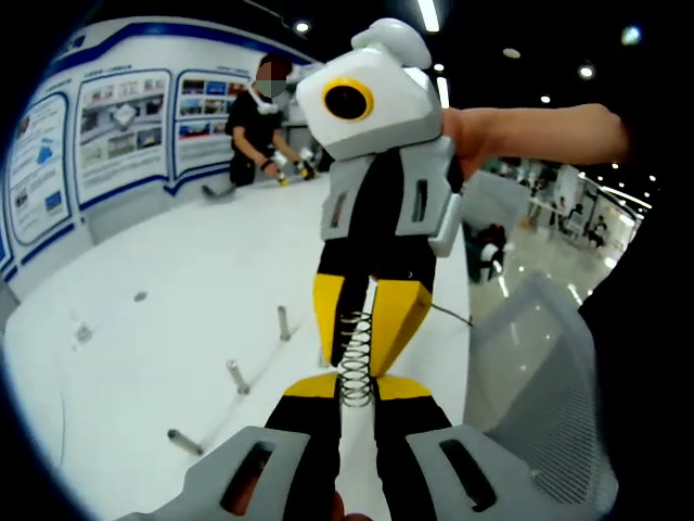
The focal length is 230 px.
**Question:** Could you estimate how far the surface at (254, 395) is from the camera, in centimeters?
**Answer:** approximately 22.8 centimeters

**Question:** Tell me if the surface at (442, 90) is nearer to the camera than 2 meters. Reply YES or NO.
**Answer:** NO

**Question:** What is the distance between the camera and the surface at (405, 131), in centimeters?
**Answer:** approximately 10.7 centimeters

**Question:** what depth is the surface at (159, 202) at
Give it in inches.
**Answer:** approximately 29.6 inches

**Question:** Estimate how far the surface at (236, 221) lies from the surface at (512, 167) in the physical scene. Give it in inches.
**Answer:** approximately 238.1 inches

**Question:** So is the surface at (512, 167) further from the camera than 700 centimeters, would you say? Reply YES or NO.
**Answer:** NO

